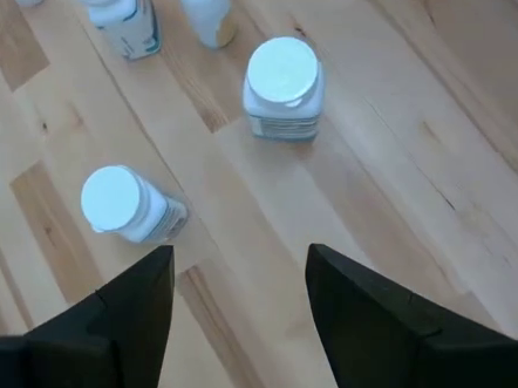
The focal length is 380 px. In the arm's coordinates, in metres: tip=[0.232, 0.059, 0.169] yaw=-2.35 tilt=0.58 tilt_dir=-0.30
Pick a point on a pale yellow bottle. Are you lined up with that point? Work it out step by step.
Pale yellow bottle: pixel (205, 0)
Spot straight below the gripper: (292, 258)
Error right in the image ~ -0.047 m
Error up in the image ~ 0.171 m
Image right, in the arm's axes = (cos(yaw), sin(yaw)) = (cos(-2.35), sin(-2.35)) = (-0.703, -0.711)
Image up, in the arm's axes = (-sin(yaw), cos(yaw)) = (0.711, -0.703)
Move = error right * image right + error up * image up = -0.047 * (-0.703, -0.711) + 0.171 * (0.711, -0.703) = (0.155, -0.087) m
Target = tip + move = (0.232, 0.059) + (0.155, -0.087) = (0.387, -0.028) m
Distance to move = sqrt(0.155**2 + (-0.087)**2) = 0.178 m
Lined up (within 0.02 m)? 0.178 >= 0.02, so no
